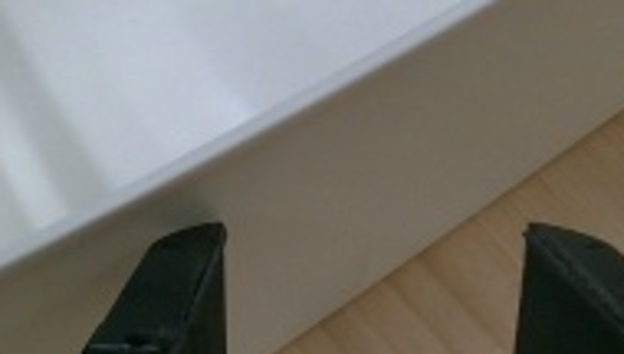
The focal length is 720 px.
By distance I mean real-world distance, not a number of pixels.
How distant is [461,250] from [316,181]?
0.09 metres

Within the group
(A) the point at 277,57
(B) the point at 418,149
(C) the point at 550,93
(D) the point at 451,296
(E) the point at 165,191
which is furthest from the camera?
(A) the point at 277,57

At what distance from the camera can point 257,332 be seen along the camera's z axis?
6.18 inches

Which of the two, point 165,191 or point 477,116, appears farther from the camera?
point 477,116

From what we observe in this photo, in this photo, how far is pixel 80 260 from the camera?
0.09m

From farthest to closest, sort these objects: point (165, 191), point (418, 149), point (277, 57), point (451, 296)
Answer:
1. point (277, 57)
2. point (451, 296)
3. point (418, 149)
4. point (165, 191)

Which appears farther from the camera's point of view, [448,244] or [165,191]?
[448,244]

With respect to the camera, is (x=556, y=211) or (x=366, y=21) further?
(x=366, y=21)

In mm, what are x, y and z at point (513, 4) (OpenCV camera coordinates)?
(29, -24, 103)

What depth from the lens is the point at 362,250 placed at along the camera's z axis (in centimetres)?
15.7

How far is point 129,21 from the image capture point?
0.24 metres

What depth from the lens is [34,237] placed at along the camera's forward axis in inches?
3.26

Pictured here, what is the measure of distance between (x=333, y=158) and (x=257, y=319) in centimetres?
5.6

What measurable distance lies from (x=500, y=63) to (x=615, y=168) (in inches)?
3.58

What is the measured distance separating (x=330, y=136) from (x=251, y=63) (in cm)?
13.6

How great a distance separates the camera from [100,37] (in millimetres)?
243

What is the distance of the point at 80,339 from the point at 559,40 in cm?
9.6

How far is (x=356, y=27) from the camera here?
0.766ft

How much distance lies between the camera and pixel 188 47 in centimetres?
23.6

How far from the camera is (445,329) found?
6.79 inches

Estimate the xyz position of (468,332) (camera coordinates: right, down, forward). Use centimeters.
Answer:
(3.8, 3.8, 17.1)

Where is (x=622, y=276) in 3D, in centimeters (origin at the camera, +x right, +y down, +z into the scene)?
(3.6, 1.2, 8.3)

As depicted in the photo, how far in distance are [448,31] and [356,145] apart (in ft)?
0.07
